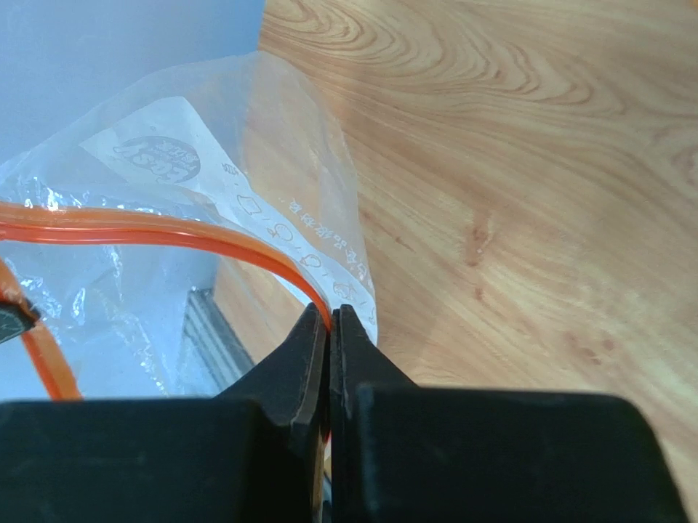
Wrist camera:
Question: Can you tell if pixel (333, 356) is more than 71 millimeters away from the camera? Reply YES or NO.
Answer: YES

Question: Straight-line distance, pixel (391, 248) to pixel (198, 293)?
Answer: 417 millimeters

Question: Please tell me the depth of pixel (194, 293) as seen from the camera.
Answer: 685 millimeters

Question: Compared with pixel (688, 366), is pixel (276, 332) closer to the camera? Reply YES or NO.
Answer: NO

Question: Which is at less depth: pixel (391, 248) or pixel (198, 293)?
Answer: Pixel (391, 248)

Question: More than 470 millimeters between the camera and pixel (469, 353)? Reply YES or NO.
Answer: NO

Question: What distance separates pixel (688, 366) from pixel (469, 353)?
Answer: 120 millimeters

Question: Distance between pixel (276, 332) and pixel (194, 293) please
Answer: 240 millimeters

